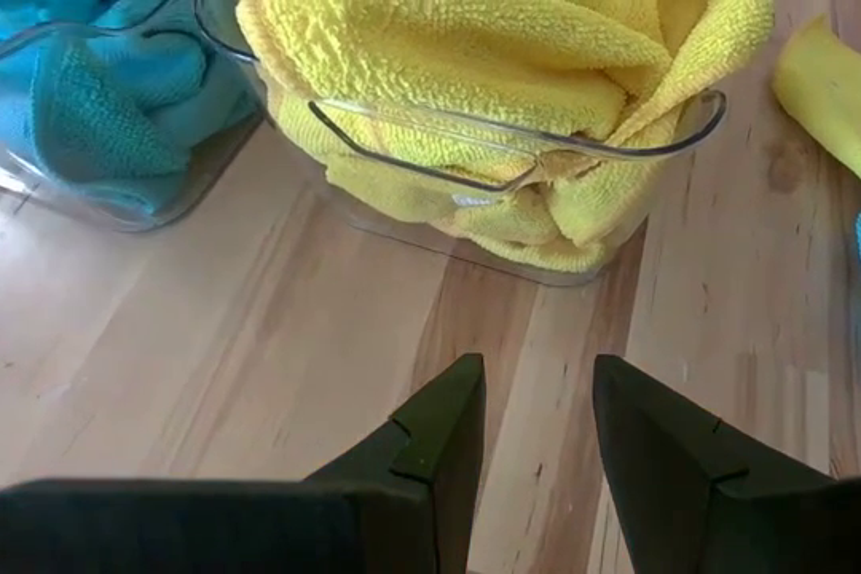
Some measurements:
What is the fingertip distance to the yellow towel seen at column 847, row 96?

27cm

